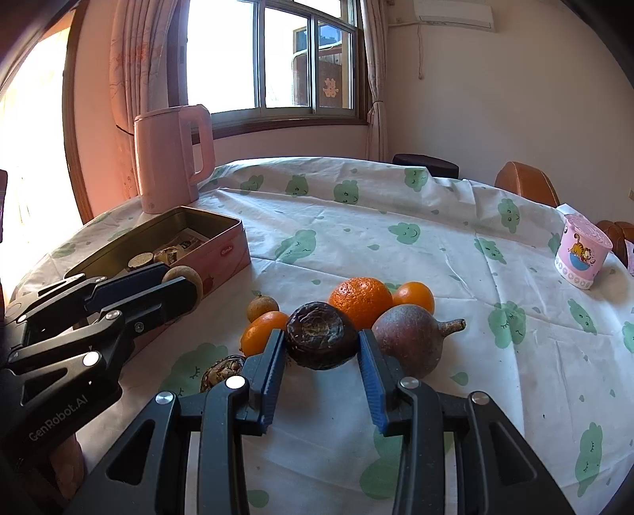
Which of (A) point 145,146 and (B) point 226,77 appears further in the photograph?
(B) point 226,77

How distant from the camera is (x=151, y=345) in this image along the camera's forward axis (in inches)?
6.35

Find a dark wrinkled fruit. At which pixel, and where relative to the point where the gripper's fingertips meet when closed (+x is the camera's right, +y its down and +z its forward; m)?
(320, 335), offset (-0.001, -0.008, -0.020)

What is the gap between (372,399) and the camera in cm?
8.0

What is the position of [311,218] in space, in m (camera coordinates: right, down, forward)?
(-0.011, -0.078, 0.344)

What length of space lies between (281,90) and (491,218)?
1656 millimetres

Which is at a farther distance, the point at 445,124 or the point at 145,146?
the point at 445,124

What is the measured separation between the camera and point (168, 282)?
0.104 metres

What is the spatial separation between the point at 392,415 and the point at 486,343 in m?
0.144

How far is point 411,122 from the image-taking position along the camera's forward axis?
1.971 metres

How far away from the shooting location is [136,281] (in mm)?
111

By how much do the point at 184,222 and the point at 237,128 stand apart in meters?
1.143

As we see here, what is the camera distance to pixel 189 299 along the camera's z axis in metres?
0.110

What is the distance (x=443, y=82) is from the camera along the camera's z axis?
1.550 m

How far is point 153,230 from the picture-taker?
272mm

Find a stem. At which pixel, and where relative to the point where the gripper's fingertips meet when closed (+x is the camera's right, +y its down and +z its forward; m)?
[453, 327], offset (0.077, -0.005, -0.005)

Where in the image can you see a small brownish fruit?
[262,307]

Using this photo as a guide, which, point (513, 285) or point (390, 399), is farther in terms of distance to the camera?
point (513, 285)

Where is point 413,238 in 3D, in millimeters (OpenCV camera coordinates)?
(122, -45, 300)

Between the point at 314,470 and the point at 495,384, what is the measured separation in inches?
5.26
